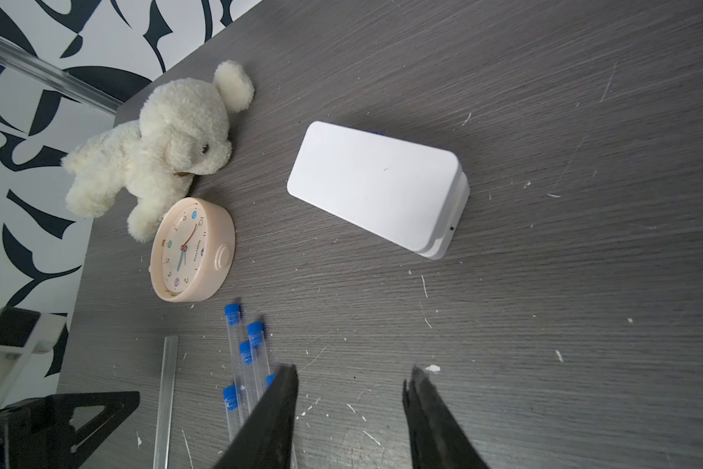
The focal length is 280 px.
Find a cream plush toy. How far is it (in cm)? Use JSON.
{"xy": [149, 154], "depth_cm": 31.0}
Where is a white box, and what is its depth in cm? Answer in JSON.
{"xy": [394, 185], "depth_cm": 19.8}
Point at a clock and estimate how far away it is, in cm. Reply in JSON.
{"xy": [194, 241], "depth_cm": 34.8}
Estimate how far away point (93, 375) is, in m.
0.464
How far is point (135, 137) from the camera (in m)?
0.354
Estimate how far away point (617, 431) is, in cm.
15.6
